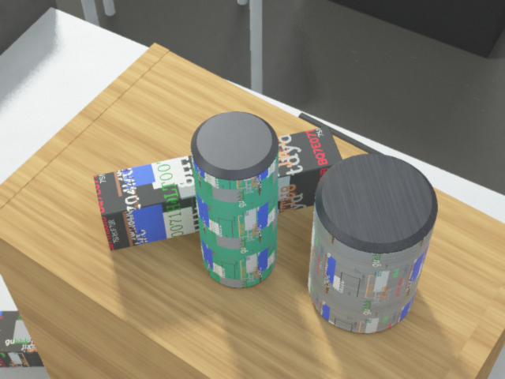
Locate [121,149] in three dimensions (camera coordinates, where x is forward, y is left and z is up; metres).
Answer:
(0.683, 0.104, 0.032)

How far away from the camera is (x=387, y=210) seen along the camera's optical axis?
20.13 inches

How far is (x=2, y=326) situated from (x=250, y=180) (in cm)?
48.3

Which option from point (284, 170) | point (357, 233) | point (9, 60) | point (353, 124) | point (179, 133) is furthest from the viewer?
point (353, 124)

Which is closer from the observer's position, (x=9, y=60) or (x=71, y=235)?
(x=71, y=235)

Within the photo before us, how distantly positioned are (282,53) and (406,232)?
1.895 meters

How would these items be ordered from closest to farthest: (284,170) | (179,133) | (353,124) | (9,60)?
(284,170)
(179,133)
(9,60)
(353,124)

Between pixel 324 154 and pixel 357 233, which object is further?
pixel 324 154

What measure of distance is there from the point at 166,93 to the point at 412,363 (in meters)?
0.303

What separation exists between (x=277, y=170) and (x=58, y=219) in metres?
0.201

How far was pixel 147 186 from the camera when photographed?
605 millimetres

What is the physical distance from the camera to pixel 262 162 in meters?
0.505

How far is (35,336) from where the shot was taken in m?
0.785

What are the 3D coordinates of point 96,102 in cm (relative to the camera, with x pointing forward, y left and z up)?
(71.3, 12.9, 7.2)

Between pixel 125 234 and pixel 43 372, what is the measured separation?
34.6cm

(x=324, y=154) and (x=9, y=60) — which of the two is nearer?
(x=324, y=154)

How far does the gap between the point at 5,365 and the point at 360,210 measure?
20.81 inches

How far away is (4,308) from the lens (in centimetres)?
94.0

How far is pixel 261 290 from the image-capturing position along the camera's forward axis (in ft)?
1.988

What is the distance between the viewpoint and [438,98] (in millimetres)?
2250

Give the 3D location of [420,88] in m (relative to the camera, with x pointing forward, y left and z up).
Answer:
(2.272, -0.442, 0.268)

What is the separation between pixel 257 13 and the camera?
2.001 meters

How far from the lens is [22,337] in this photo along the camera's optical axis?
34.62 inches
